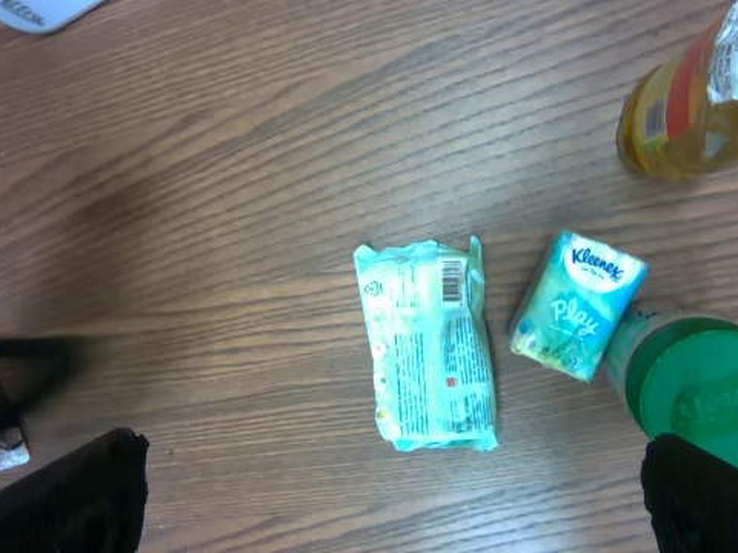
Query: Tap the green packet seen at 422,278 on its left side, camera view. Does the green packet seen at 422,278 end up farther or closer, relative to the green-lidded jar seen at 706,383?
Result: closer
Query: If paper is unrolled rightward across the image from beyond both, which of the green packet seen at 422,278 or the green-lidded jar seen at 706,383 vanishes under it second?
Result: the green-lidded jar
